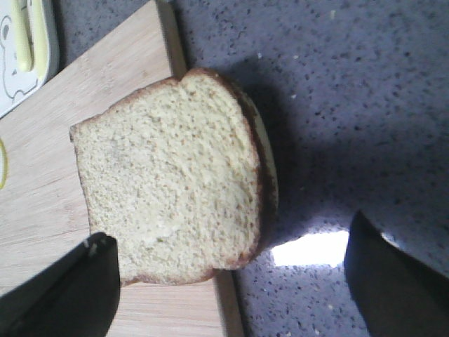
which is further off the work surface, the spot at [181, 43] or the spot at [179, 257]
the spot at [179, 257]
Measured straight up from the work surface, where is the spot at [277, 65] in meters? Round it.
0.00m
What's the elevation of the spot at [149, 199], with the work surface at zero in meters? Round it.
0.03m
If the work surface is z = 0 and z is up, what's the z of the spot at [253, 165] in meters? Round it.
0.03m
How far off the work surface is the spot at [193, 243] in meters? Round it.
0.03m
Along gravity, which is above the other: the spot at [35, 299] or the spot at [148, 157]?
the spot at [35, 299]
